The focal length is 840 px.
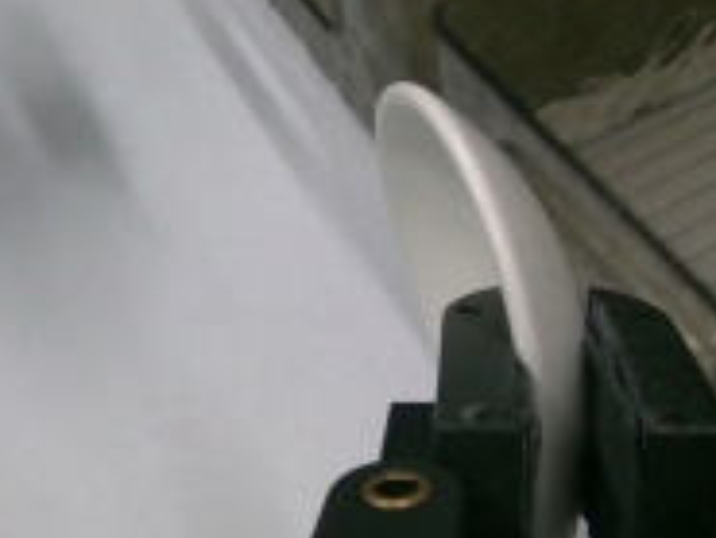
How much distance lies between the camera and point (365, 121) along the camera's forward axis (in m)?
0.292

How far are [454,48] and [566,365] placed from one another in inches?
4.99

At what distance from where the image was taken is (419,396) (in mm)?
231

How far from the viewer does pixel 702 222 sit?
25.3 centimetres

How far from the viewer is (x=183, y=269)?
0.885 feet

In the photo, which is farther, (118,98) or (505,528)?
(118,98)

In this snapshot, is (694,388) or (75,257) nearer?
(694,388)

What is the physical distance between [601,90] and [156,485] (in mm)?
182

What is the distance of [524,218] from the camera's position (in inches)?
4.16

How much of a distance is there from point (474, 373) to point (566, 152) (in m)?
0.103

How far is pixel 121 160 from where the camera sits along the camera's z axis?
303 millimetres

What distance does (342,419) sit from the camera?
0.230 metres

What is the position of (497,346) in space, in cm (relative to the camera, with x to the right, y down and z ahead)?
(1.5, 0.8, 8.9)

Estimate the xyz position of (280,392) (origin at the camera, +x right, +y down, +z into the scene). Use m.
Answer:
(-0.021, 0.035, 0.238)

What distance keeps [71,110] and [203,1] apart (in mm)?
73

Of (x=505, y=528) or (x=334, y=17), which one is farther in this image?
(x=334, y=17)

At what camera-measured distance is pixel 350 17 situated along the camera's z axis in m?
0.257

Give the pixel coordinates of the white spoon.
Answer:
[477, 269]
